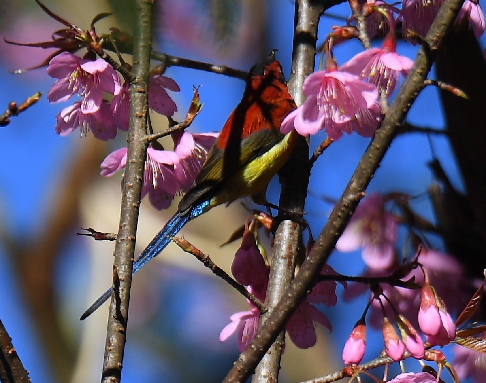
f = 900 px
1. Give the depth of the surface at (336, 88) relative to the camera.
Roughly 0.291 meters from the viewpoint.
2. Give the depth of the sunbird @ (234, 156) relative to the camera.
Roughly 0.387 meters from the viewpoint.
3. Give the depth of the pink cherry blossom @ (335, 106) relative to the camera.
Roughly 0.291 meters from the viewpoint.
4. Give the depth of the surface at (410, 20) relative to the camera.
Roughly 0.317 meters from the viewpoint.
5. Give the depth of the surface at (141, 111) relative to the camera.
Roughly 0.281 meters from the viewpoint.
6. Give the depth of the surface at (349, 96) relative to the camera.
Roughly 0.291 meters from the viewpoint.
